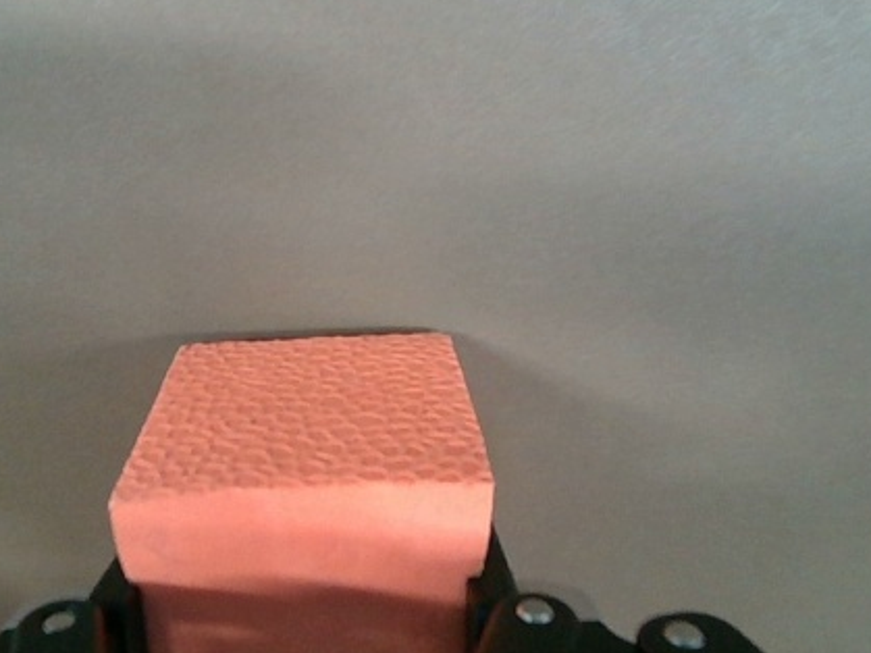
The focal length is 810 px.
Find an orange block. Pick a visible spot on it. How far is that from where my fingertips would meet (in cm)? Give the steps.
Where the fingertips would meet: pixel (317, 533), depth ≈ 16.4 cm
Orange block: pixel (304, 498), depth ≈ 12.4 cm
Ahead = object depth - fingertip depth = 12.4 - 16.4 = -4.0 cm
Right of the fingertips ≈ 0.1 cm
Down from the fingertips ≈ -2.0 cm
Distance = sqrt(ahead^2 + right^2 + down^2) = sqrt((-4.0)^2 + 0.1^2 + (-2.0)^2) = 4.5 cm
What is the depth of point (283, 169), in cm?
17.2
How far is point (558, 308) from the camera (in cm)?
18.0
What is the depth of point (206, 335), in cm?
18.3
